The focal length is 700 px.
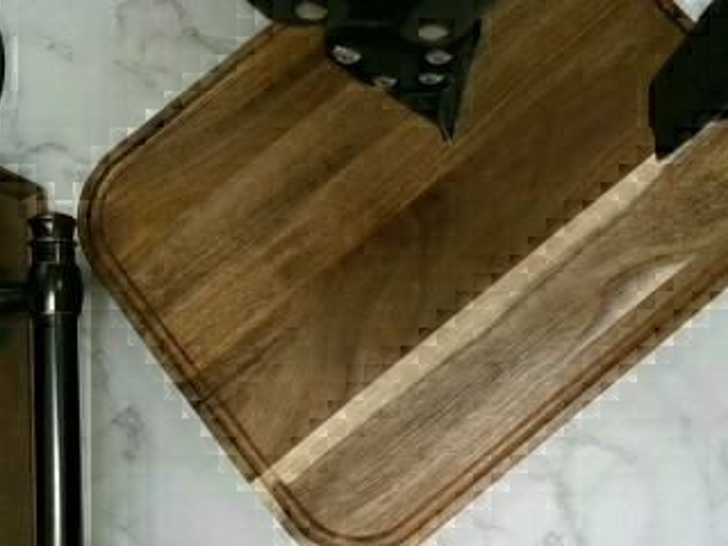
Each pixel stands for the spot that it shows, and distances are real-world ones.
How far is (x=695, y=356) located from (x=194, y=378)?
30.6cm

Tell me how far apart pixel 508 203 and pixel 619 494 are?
0.186m

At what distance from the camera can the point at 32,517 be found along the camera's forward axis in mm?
434

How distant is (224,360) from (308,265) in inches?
3.06

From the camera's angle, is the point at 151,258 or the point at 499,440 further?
the point at 151,258

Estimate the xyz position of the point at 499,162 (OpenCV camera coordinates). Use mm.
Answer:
(84, -69, 432)

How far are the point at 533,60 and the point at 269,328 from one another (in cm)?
23.7

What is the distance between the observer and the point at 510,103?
1.431 feet

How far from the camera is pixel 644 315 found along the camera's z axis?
41.1 centimetres

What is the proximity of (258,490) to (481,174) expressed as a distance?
9.20 inches

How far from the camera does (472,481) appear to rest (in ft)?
1.352

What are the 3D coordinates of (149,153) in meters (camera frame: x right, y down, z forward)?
(-0.139, -0.078, 0.470)

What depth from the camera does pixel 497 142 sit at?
0.434 metres

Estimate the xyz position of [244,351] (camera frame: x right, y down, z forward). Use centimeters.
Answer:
(-7.3, 4.8, 43.9)

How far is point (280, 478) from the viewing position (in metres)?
0.424

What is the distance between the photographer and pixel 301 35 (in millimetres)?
467

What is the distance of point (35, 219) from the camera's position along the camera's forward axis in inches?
15.77

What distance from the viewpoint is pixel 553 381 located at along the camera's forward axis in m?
0.413

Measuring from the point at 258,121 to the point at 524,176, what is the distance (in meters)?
0.175

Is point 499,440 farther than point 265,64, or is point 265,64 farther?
point 265,64

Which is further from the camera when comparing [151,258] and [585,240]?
[151,258]
